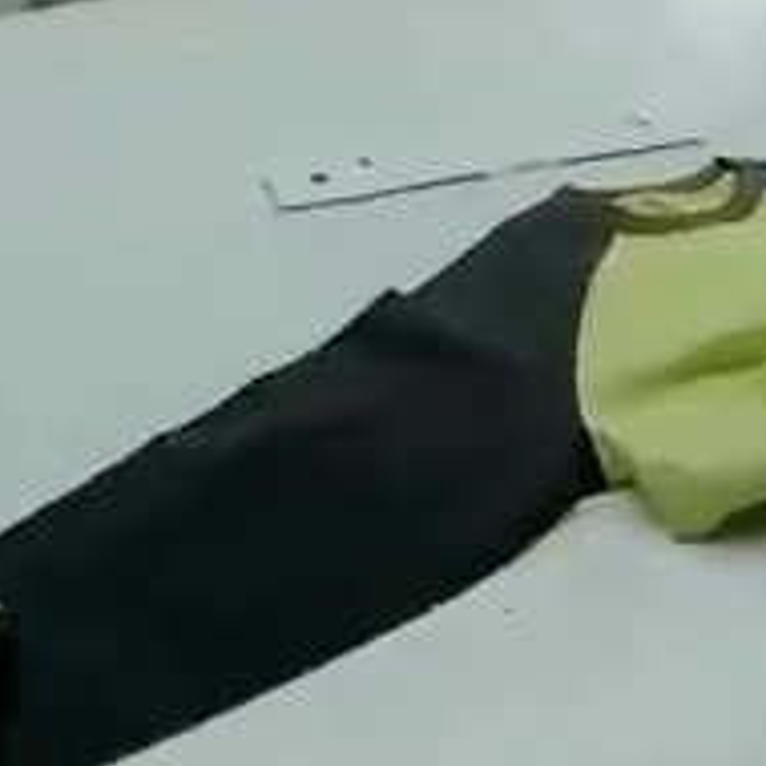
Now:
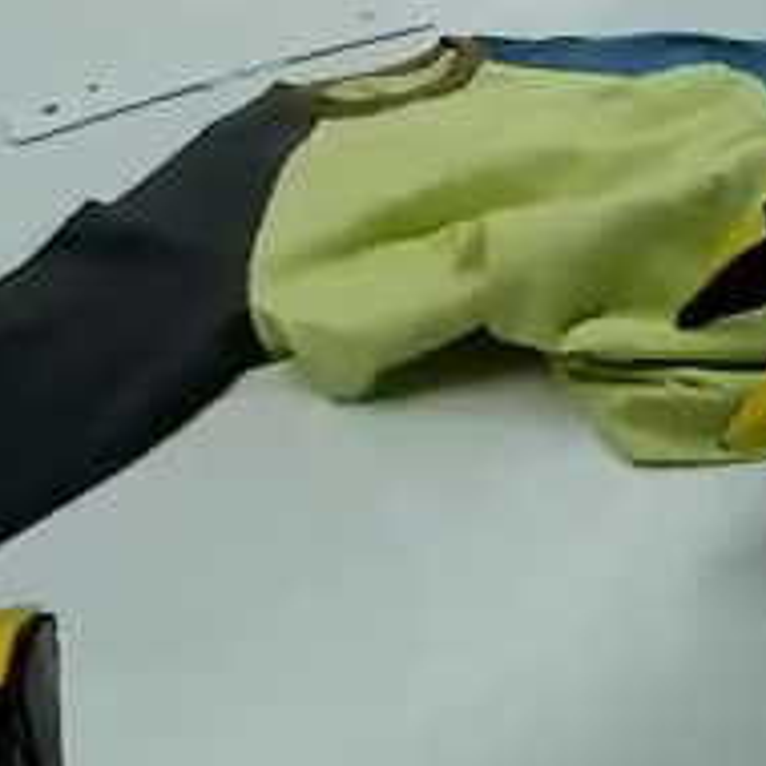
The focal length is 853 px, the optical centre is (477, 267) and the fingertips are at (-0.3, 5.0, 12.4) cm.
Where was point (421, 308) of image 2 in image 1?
out of view
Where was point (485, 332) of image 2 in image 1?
out of view
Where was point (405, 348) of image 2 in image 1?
[754, 493]
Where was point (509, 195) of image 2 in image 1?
out of view
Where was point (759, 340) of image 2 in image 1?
out of view
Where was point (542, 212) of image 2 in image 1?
out of view
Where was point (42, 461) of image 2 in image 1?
[384, 571]
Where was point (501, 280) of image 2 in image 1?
out of view
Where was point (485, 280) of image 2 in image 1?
out of view
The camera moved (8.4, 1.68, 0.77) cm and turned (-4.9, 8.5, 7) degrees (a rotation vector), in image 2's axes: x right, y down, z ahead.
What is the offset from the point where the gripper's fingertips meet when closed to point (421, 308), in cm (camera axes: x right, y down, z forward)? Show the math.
In image 1: out of view, so can't triangulate
Depth by eye ≈ 28.7 cm
Right of the camera = (x − centre x) × depth ÷ focal length = (421 − 477) × 28.7 ÷ 853 = -1.9 cm
Down from the camera = (y − centre y) × depth ÷ focal length = (308 − 267) × 28.7 ÷ 853 = 1.4 cm
From the fingertips = (right, down, depth) − fingertips = (-1.9, 1.4, 28.7) − (-0.3, 5.0, 12.4) = (-1.6, -3.6, 16.3) cm
Between the fingers? no
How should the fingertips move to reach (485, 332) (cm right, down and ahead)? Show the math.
In image 1: out of view, so can't triangulate
Depth by eye ≈ 31.1 cm
Right of the camera = (x − centre x) × depth ÷ focal length = (485 − 477) × 31.1 ÷ 853 = 0.3 cm
Down from the camera = (y − centre y) × depth ÷ focal length = (332 − 267) × 31.1 ÷ 853 = 2.4 cm
From the fingertips = (right, down, depth) − fingertips = (0.3, 2.4, 31.1) − (-0.3, 5.0, 12.4) = (0.6, -2.6, 18.7) cm
Between the fingers? no
